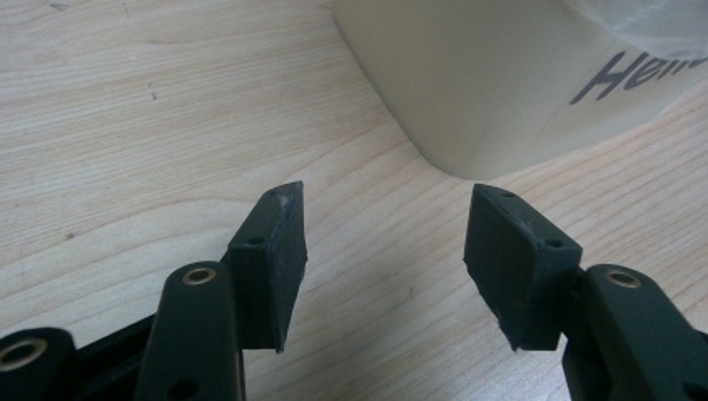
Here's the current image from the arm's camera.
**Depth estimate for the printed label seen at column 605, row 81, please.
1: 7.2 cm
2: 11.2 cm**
2: 11.2 cm

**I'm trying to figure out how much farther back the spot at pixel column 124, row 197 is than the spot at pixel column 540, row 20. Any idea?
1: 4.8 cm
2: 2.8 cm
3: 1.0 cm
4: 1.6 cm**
1: 4.8 cm

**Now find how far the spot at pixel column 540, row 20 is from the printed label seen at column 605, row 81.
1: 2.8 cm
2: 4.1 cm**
2: 4.1 cm

